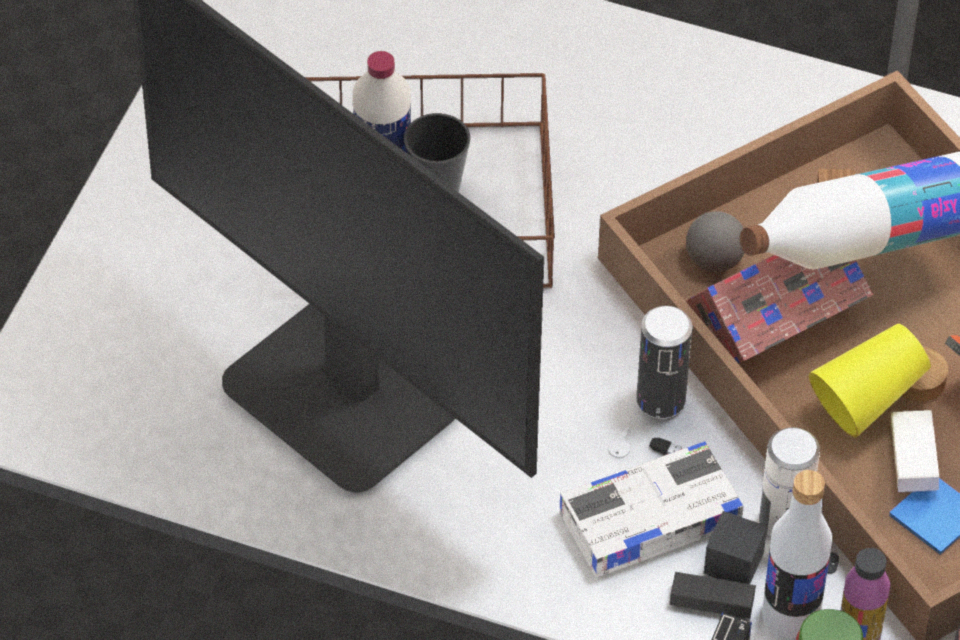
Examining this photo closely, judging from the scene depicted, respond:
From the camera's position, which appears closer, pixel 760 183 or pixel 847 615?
pixel 847 615

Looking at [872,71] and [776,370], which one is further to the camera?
[872,71]

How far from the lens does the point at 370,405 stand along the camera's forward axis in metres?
3.79

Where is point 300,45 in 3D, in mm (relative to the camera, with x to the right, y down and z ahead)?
(-208, -317, 4119)

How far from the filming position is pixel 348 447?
375.3 cm

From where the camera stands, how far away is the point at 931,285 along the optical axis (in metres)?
3.90

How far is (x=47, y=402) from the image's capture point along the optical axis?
149.56 inches

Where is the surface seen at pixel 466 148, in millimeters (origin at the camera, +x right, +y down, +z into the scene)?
(-15, -189, 3919)

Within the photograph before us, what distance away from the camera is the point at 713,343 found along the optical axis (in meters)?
3.76

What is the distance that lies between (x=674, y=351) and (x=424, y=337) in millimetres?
287

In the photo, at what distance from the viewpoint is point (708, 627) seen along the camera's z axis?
3629 mm

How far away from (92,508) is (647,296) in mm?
638

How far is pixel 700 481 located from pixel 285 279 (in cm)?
48.2

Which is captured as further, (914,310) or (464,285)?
(914,310)

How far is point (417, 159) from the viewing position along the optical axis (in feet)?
12.83

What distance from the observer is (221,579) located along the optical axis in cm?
452.7

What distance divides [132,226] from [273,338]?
23.1 cm

